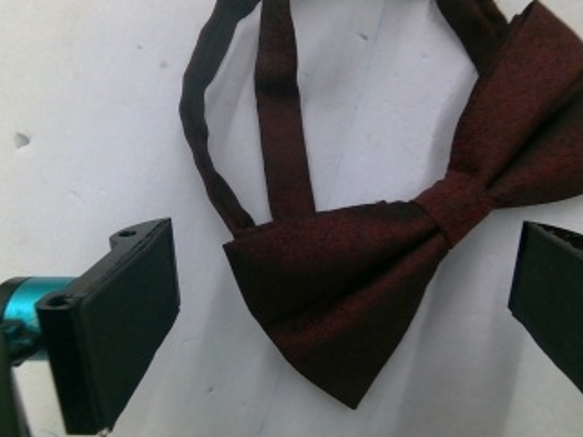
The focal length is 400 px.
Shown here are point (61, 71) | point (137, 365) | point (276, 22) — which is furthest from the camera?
point (61, 71)

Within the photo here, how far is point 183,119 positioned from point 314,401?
0.103m

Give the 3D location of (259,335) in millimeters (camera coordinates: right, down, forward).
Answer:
(-10, 37, 126)

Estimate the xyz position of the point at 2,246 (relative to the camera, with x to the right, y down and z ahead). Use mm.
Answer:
(-103, 10, 144)

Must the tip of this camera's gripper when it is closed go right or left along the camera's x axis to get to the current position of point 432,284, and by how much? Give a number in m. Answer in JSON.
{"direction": "right", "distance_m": 0.030}

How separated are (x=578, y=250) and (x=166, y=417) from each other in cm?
12.3

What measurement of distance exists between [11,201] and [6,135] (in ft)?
0.085

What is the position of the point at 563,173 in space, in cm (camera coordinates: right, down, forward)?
(7.5, -1.2, 10.6)

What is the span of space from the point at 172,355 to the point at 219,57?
0.104m

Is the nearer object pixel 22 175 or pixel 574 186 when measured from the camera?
pixel 574 186

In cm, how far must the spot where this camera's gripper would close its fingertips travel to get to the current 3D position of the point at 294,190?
2.7

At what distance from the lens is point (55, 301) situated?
6.5 centimetres

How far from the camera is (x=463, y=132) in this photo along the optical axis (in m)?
0.109

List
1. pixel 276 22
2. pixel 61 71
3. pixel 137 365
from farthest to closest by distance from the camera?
pixel 61 71 > pixel 276 22 > pixel 137 365

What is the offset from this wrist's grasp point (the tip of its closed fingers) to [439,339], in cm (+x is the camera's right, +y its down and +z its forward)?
(3.1, 2.9, 0.4)

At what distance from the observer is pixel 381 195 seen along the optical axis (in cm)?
12.6

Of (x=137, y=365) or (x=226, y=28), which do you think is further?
(x=226, y=28)

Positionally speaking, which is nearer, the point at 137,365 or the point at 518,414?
the point at 137,365

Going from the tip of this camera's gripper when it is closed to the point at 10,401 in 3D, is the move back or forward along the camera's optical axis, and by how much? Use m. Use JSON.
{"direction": "back", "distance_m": 0.062}

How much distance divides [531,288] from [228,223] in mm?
88

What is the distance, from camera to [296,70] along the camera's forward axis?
0.440 ft

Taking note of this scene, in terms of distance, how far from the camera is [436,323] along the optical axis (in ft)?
0.388

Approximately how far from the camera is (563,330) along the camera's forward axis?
2.88 inches

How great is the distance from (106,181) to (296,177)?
6.8 cm

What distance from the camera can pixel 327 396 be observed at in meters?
0.120

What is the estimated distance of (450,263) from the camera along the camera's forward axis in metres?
0.120

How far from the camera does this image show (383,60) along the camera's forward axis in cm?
13.3
